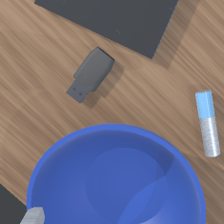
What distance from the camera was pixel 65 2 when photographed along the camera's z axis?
0.244 m

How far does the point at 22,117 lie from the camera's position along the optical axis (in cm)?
27.5

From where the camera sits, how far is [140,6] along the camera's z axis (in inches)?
9.24

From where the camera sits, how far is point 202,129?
0.242 meters

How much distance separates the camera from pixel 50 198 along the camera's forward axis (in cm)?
25.5

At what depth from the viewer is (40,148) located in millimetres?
277

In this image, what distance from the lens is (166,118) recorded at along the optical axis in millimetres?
254

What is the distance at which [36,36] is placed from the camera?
261mm
